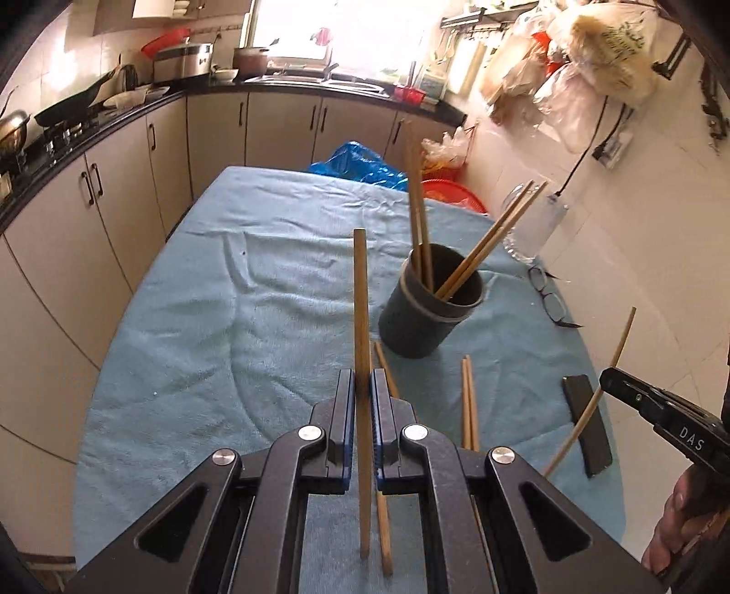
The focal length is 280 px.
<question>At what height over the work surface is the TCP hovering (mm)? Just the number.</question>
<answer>131</answer>
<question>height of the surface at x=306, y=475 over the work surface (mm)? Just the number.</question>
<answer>168</answer>
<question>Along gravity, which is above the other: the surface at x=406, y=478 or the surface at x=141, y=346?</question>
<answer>surface at x=406, y=478</answer>
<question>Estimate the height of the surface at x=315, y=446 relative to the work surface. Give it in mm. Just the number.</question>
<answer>165</answer>
